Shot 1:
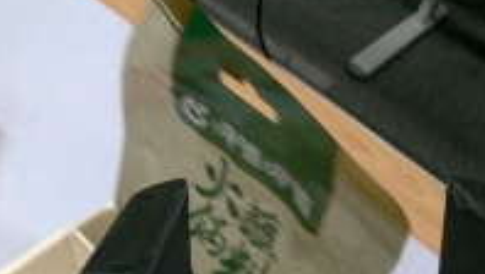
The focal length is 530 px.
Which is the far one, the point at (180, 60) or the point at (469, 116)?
The farther one is the point at (469, 116).
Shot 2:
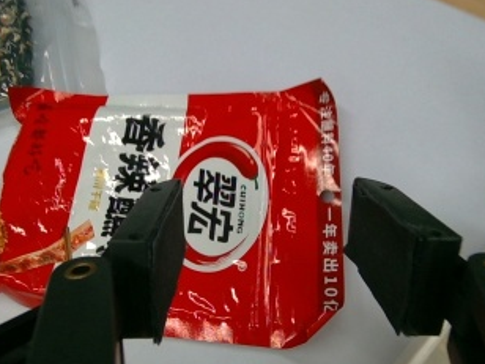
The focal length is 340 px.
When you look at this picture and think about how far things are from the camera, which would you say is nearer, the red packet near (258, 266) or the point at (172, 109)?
the red packet near (258, 266)
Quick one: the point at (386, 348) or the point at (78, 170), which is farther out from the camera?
The point at (78, 170) is further away.
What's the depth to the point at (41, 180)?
Looks like 0.20 m.
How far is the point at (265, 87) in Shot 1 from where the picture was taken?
About 0.16 m from the camera.
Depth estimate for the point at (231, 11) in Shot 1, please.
About 1.56 m from the camera.
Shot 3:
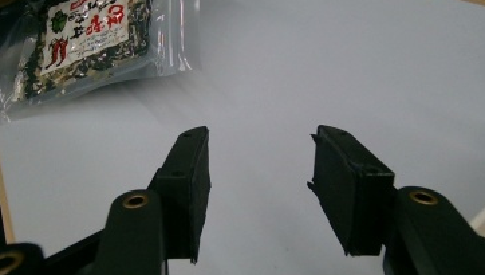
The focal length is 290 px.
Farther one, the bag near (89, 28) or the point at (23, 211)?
The bag near (89, 28).
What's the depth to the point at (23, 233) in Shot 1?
Around 0.30 m.
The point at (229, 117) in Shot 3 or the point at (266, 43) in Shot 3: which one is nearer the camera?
Looks like the point at (229, 117) in Shot 3.
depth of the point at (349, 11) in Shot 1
I'd estimate 1.67 m.
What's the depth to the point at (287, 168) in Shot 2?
The camera is 0.21 m from the point at (287, 168) in Shot 2.
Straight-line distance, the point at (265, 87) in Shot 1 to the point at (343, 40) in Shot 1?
About 1.47 m.
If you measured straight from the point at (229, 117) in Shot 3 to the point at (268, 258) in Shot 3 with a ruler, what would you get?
Around 0.13 m.
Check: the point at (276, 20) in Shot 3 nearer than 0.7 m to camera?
yes
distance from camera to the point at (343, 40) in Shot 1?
About 1.58 m.
